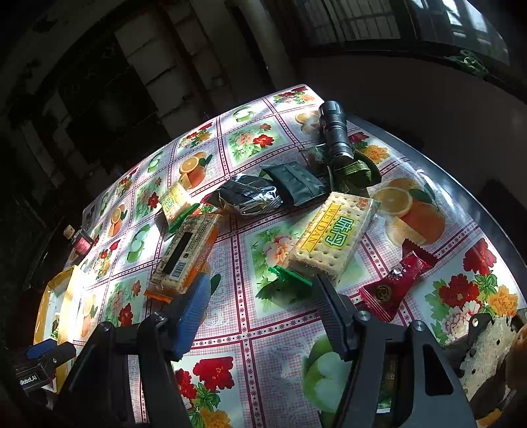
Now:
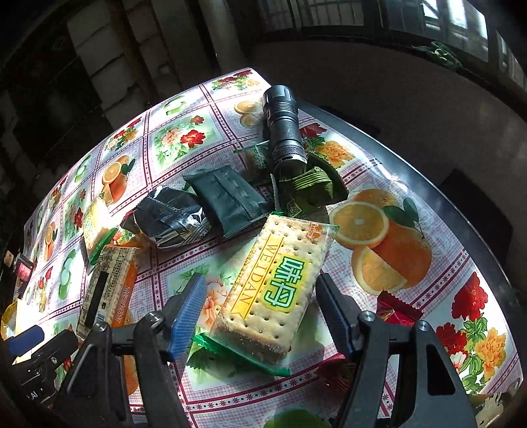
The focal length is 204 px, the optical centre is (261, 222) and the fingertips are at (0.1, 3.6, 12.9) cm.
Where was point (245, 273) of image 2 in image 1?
[313, 225]
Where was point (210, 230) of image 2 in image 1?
[282, 204]
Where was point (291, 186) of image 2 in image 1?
[343, 172]
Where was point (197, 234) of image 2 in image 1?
[271, 206]
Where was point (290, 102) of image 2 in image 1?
[340, 114]
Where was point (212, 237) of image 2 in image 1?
[283, 209]
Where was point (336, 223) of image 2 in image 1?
[375, 200]
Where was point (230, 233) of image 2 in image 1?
[298, 203]
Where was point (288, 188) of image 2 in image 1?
[340, 174]
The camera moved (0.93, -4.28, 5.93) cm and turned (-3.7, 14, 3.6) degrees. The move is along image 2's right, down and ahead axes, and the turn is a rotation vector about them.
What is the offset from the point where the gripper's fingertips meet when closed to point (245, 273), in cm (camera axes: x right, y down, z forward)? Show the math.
Match in image 1: (313, 225)
Lens distortion: small
Without the rotation = (313, 225) rotated by (3.7, -14, -3.6) degrees = (262, 210)
Shift in y = 210 − 273 = -63 px
Pixels from centre = 210 − 222 = -12 px
Depth = (focal length × move down − pixels from centre × move ahead) ÷ shift = (204 × (-4.28) − (-12) × 5.93) ÷ (-63) = (-873.12 − (-71.16)) ÷ (-63) = -801.96 ÷ (-63) = 12.7 cm
Right of the camera = (x − centre x) × depth ÷ focal length = (245 − 261) × 12.7 ÷ 204 = -1.0 cm
Down from the camera = (y − centre y) × depth ÷ focal length = (273 − 222) × 12.7 ÷ 204 = 3.2 cm
Offset = (right, down, depth) − fingertips = (-1.0, 3.2, 12.7) − (0.1, 3.6, 12.9) = (-1.1, -0.4, -0.2) cm
If I closed now, would that point be between the fingertips? yes
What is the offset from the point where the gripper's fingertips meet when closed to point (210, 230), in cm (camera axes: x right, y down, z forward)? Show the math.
Match in image 1: (282, 204)
Lens distortion: small
Without the rotation = (282, 204) rotated by (3.7, -14, -3.6) degrees = (230, 191)
Shift in y = 191 − 230 = -39 px
Pixels from centre = 191 − 222 = -31 px
Depth = (focal length × move down − pixels from centre × move ahead) ÷ shift = (204 × (-4.28) − (-31) × 5.93) ÷ (-39) = (-873.12 − (-183.83)) ÷ (-39) = -689.29 ÷ (-39) = 17.7 cm
Right of the camera = (x − centre x) × depth ÷ focal length = (210 − 261) × 17.7 ÷ 204 = -4.4 cm
Down from the camera = (y − centre y) × depth ÷ focal length = (230 − 222) × 17.7 ÷ 204 = 0.7 cm
Offset = (right, down, depth) − fingertips = (-4.4, 0.7, 17.7) − (0.1, 3.6, 12.9) = (-4.5, -2.9, 4.8) cm
If I closed now, would that point be between the fingertips? no
